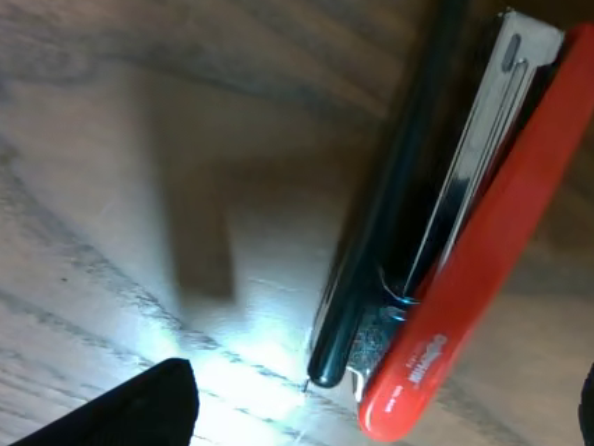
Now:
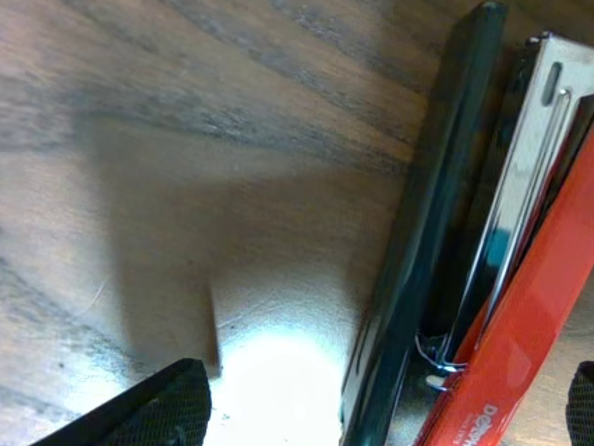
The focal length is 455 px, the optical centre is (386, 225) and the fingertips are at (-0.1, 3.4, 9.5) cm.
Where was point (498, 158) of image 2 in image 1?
[463, 118]
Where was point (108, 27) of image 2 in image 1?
out of view
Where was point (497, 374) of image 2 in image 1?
[447, 307]
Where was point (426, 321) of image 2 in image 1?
[391, 261]
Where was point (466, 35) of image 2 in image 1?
[437, 9]
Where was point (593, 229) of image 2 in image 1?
[539, 187]
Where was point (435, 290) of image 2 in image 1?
[399, 235]
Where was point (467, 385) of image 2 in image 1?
[419, 317]
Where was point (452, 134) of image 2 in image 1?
[420, 94]
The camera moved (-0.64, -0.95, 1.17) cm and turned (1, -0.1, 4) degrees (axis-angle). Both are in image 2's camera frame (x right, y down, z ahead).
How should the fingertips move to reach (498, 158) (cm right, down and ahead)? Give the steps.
In image 1: (463, 118)
Lens distortion: small
Corrected for the turn = (463, 118) rotated by (-1, 0.1, -4) degrees = (456, 121)
Parallax in x = 456 - 498 = -42 px
Pixels from centre = 456 - 386 = 70 px
Depth = (focal length * move right - pixels from centre * move ahead) / parallax = (455 * (-0.64) - 70 * 1.17) / (-42) = (-291.2 - 81.9) / (-42) = -373.1 / (-42) = 8.9 cm
Right of the camera = (x - centre x) * depth / focal length = (498 - 386) * 8.9 / 455 = 2.2 cm
Down from the camera = (y - centre y) * depth / focal length = (158 - 225) * 8.9 / 455 = -1.3 cm
Offset = (right, down, depth) - fingertips = (2.2, -1.3, 8.9) - (-0.1, 3.4, 9.5) = (2.3, -4.7, -0.6) cm
Between the fingers? no
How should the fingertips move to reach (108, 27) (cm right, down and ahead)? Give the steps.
In image 1: out of view, so can't triangulate
Estimated depth: about 8.2 cm
Right of the camera = (x - centre x) * depth / focal length = (108 - 386) * 8.2 / 455 = -5.0 cm
Down from the camera = (y - centre y) * depth / focal length = (27 - 225) * 8.2 / 455 = -3.6 cm
Offset = (right, down, depth) - fingertips = (-5.0, -3.6, 8.2) - (-0.1, 3.4, 9.5) = (-4.9, -7.0, -1.3) cm
Between the fingers? no
